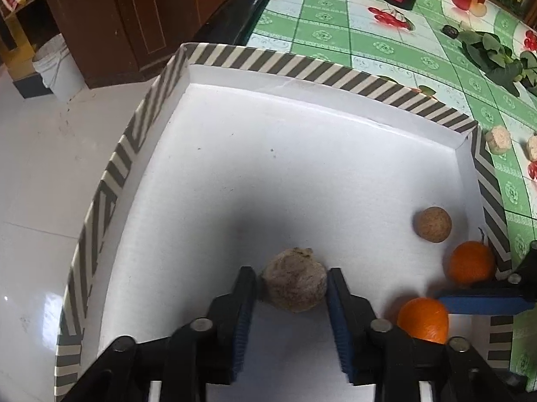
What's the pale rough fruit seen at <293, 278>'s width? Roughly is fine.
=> 1 in
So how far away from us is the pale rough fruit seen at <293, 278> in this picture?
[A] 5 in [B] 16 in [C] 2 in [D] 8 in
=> [A] 5 in
